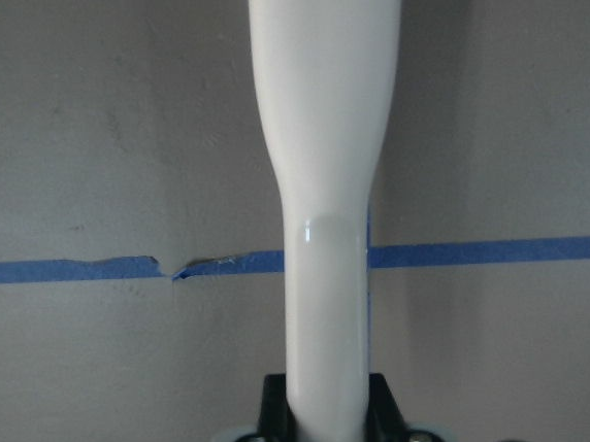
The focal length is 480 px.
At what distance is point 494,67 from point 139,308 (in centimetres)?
17.1

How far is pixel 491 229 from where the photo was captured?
0.194 metres

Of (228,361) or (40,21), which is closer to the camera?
(40,21)

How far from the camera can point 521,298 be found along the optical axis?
0.203 metres

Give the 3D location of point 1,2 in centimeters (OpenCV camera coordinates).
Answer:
(-10.5, -7.8, 17.0)

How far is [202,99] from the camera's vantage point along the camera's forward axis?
180mm

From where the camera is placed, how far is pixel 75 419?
224mm

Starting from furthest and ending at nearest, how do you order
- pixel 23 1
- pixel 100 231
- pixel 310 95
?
pixel 100 231
pixel 23 1
pixel 310 95

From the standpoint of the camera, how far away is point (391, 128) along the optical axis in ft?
0.598

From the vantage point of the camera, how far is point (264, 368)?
215 mm

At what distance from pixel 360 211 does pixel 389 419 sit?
5.7 cm

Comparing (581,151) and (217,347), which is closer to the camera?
(581,151)

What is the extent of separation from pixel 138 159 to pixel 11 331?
101 mm

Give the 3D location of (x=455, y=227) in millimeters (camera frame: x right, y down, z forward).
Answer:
(65, 3, 194)

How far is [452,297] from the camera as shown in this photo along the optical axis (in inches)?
7.99

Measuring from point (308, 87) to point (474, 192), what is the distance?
9.4 centimetres

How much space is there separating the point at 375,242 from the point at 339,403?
79 millimetres

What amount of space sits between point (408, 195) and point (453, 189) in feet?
0.057

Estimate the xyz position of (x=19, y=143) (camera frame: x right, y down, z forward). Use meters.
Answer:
(-0.107, -0.030, 0.185)

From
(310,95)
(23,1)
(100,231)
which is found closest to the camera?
(310,95)

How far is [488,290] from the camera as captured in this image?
0.202 meters

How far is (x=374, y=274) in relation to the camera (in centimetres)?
20.0
